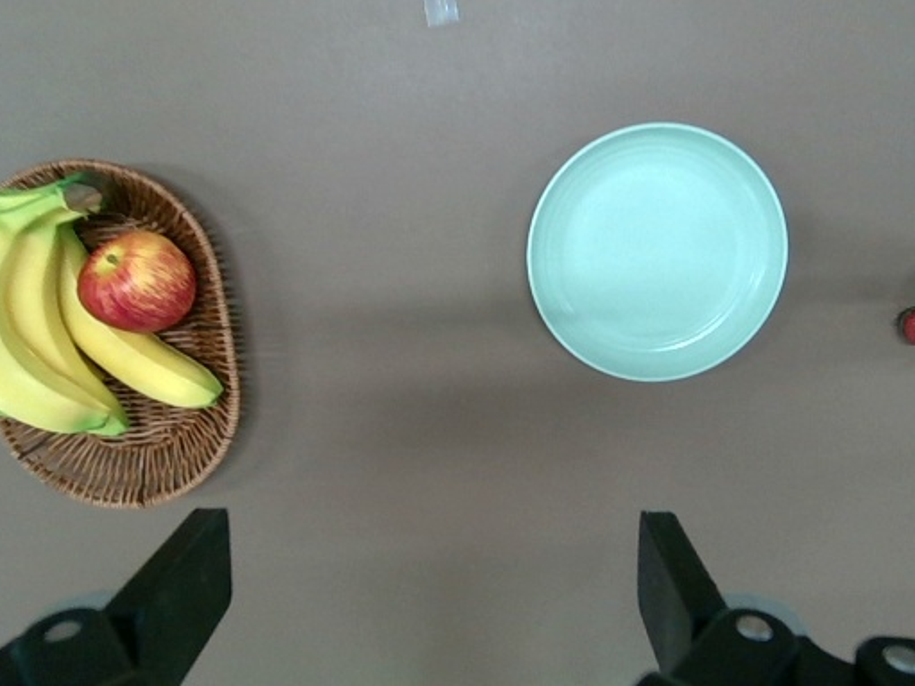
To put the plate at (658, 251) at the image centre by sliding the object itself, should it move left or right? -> Left
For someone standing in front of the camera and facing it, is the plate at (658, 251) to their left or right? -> Left
